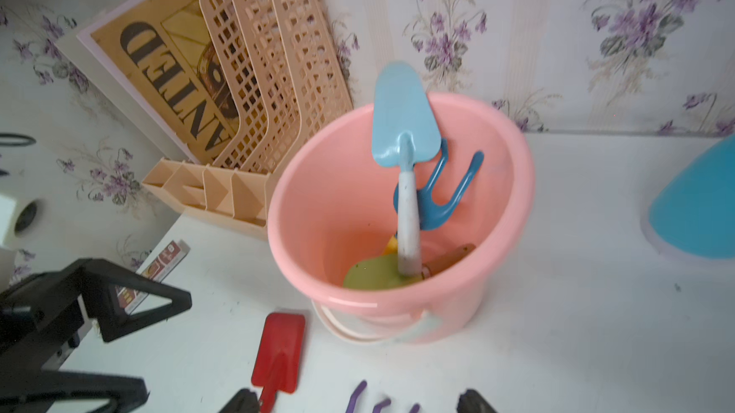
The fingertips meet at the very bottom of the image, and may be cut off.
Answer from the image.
How far across, left or right, is the blue fork at column 434, row 215 from the jaws (millimetres)? Reply in plain English.
Answer:
The arm's lateral step to align the jaws with the blue fork at column 434, row 215 is 87 mm to the right.
Please estimate how far the blue fork at column 434, row 215 lies ahead of the gripper tips along its pointing axis. Measure in millimetres. Reply in plain English.
Answer:
Only counting the approach direction, the blue fork at column 434, row 215 is forward of the fingertip plane by 223 mm.
